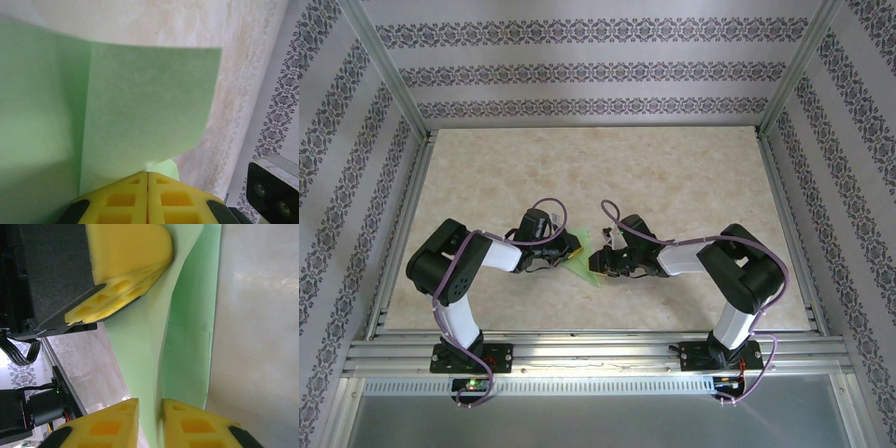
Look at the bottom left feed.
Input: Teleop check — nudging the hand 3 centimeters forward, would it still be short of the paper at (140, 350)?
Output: yes
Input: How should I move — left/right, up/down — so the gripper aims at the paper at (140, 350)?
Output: 0.7 centimeters to the left / 0.9 centimeters up
